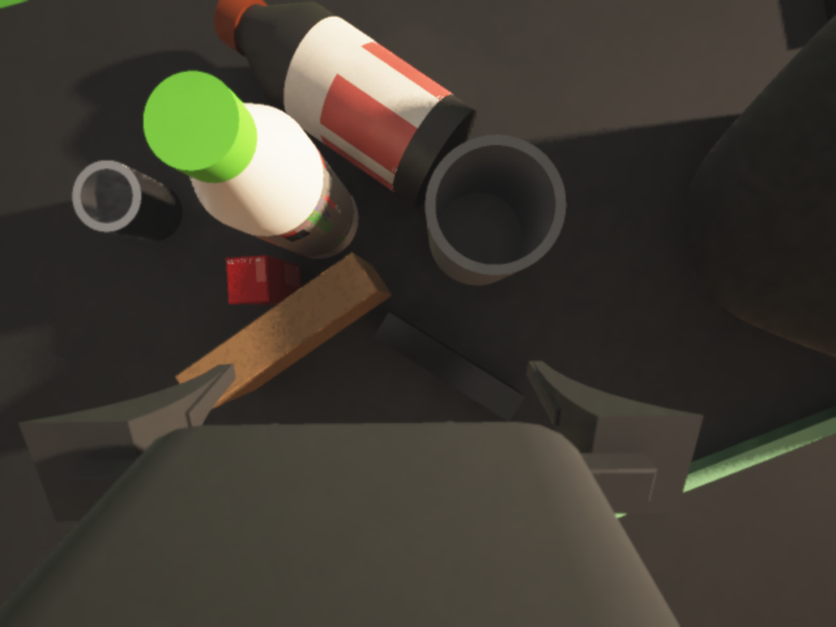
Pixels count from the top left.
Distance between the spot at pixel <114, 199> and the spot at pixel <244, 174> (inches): 7 inches
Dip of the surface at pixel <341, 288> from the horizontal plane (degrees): 0 degrees
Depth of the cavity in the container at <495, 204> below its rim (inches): 3 inches
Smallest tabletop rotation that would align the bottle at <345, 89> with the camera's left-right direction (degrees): 35 degrees
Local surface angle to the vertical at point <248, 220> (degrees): 24 degrees
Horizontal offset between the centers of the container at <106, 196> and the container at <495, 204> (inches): 8 inches
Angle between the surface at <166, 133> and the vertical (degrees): 90 degrees
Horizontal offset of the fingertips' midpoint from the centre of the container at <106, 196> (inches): 7 inches
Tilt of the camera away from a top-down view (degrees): 3 degrees
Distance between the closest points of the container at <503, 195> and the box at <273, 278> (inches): 3 inches
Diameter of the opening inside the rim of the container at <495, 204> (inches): 2 inches
